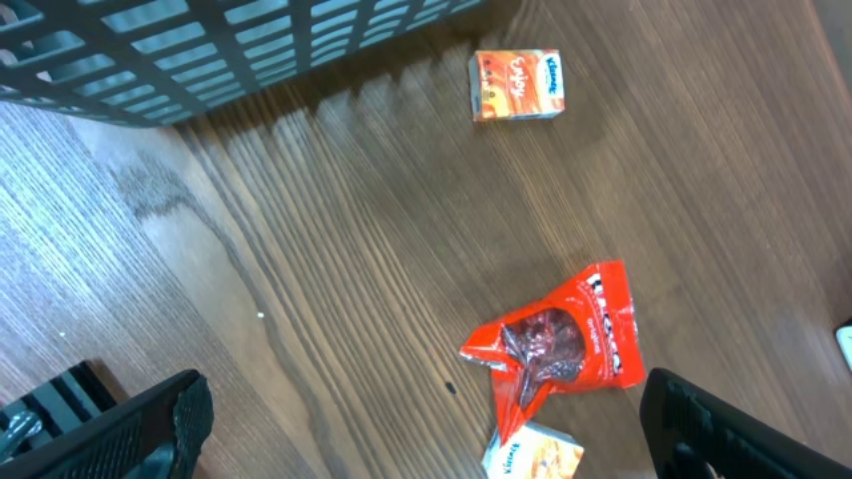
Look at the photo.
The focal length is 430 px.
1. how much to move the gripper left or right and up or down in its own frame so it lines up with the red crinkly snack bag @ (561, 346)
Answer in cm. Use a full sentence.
To line the gripper up with the red crinkly snack bag @ (561, 346) in its own frame, it should move 10.8 cm to the right and 15.4 cm down.
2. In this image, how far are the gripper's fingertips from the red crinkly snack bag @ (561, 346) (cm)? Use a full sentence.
The distance from the fingertips to the red crinkly snack bag @ (561, 346) is 27.4 cm.
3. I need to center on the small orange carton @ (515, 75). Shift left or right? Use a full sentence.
In this image, the small orange carton @ (515, 75) sits on the gripper's right.
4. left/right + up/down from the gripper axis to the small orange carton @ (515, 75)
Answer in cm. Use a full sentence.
To line the gripper up with the small orange carton @ (515, 75) in its own frame, it should move 7.2 cm to the right and 3.9 cm up.
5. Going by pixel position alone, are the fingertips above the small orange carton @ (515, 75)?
No.
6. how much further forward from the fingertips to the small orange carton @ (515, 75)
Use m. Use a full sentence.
In the pointing direction, the distance still to close between the jaws and the small orange carton @ (515, 75) is 0.299 m.
